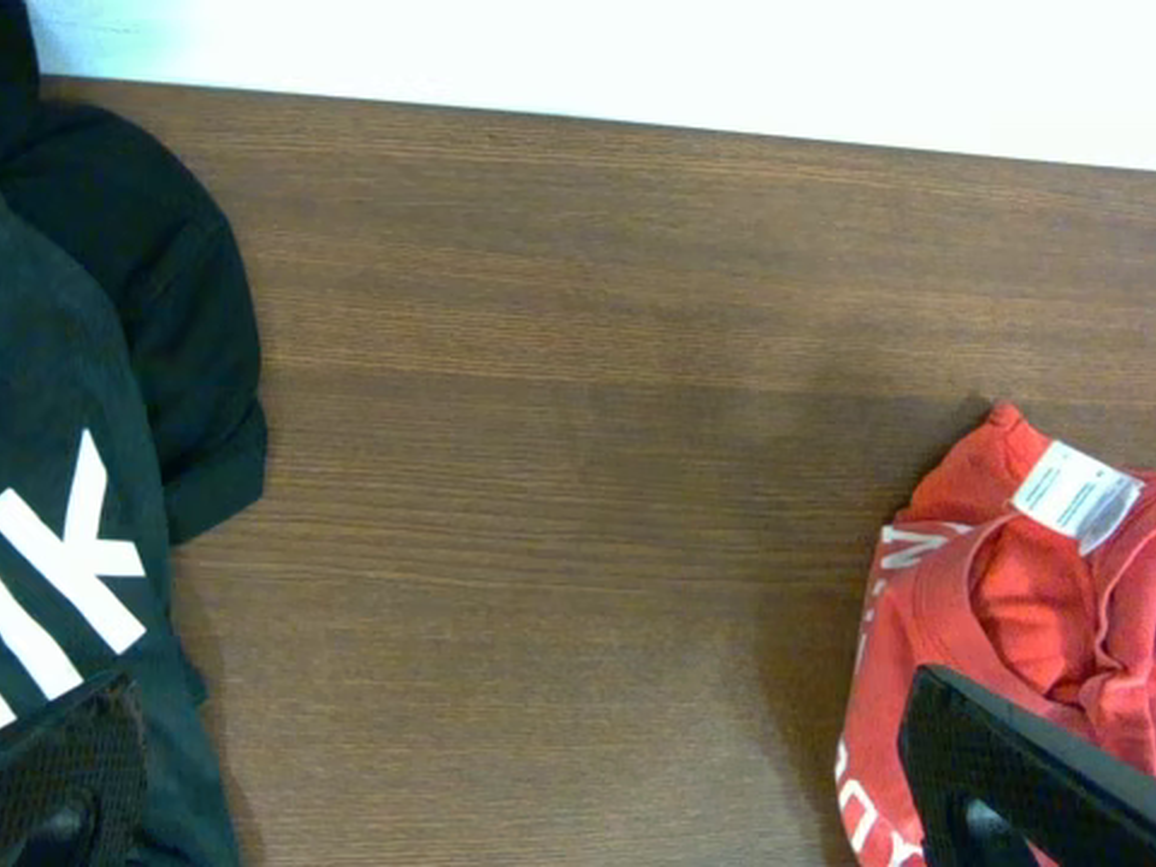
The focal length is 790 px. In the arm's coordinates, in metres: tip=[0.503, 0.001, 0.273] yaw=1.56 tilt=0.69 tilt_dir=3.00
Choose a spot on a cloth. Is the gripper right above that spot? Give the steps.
Cloth: pixel (1130, 639)
Going straight down, the gripper lands at: (458, 636)
Gap right in the picture ≈ 0.266 m
Gap up in the picture ≈ 0.002 m
Picture right, in the arm's axes = (cos(yaw), sin(yaw)) = (cos(1.56), sin(1.56)) = (0.011, 1.000)
Picture up, in the arm's axes = (-sin(yaw), cos(yaw)) = (-1.000, 0.011)
Move = gap right * picture right + gap up * picture up = 0.266 * (0.011, 1.000) + 0.002 * (-1.000, 0.011) = (0.001, 0.266) m
New position = tip + move = (0.503, 0.001) + (0.001, 0.266) = (0.504, 0.267) m
Distance to move = sqrt(0.001^2 + 0.266^2) = 0.266 m
Lined up (within 0.02 m)? 0.266 >= 0.02, so no
